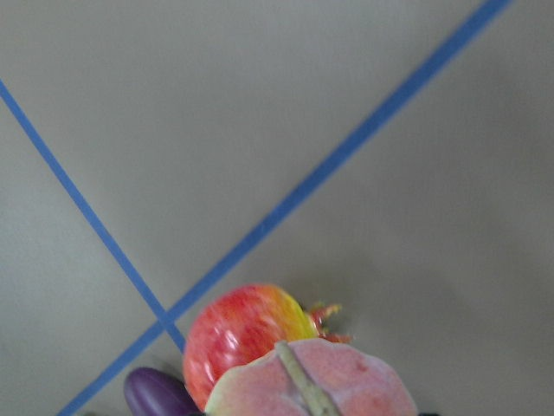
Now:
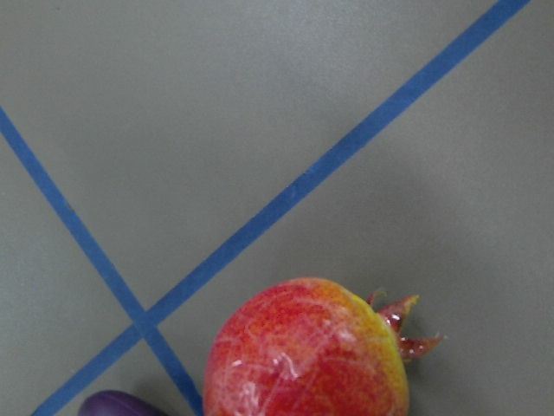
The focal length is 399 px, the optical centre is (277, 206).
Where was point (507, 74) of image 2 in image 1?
[419, 89]
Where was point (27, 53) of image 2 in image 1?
[45, 81]
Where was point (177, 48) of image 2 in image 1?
[156, 74]
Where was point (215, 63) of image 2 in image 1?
[185, 86]
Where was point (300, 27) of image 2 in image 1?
[249, 52]
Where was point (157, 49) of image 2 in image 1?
[141, 75]
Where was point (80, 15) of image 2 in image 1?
[81, 47]
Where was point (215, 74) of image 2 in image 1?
[186, 96]
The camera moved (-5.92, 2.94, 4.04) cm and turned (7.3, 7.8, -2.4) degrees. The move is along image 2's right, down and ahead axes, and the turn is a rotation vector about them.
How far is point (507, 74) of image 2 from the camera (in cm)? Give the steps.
In image 1: (419, 89)
Lens distortion: small
Without the rotation = (419, 89) rotated by (-7.3, -7.8, 2.4) degrees = (361, 150)
Disparity in x = 361 - 507 = -146 px
Pixels from centre = 361 - 277 = 84 px
Depth = (focal length · move right - pixels from centre · move ahead) / disparity = (399 · (-5.92) - 84 · 4.04) / (-146) = (-2362.08 - 339.36) / (-146) = -2701.44 / (-146) = 18.5 cm
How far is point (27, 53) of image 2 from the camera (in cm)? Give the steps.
In image 1: (45, 81)
Lens distortion: small
Without the rotation = (45, 81) rotated by (-7.3, -7.8, 2.4) degrees = (-20, 115)
Disparity in y = 115 - 53 = 62 px
Pixels from centre = 115 - 206 = -91 px
Depth = (focal length · move down - pixels from centre · move ahead) / disparity = (399 · 2.94 - (-91) · 4.04) / 62 = (1173.06 - (-367.64)) / 62 = 1540.7 / 62 = 24.9 cm
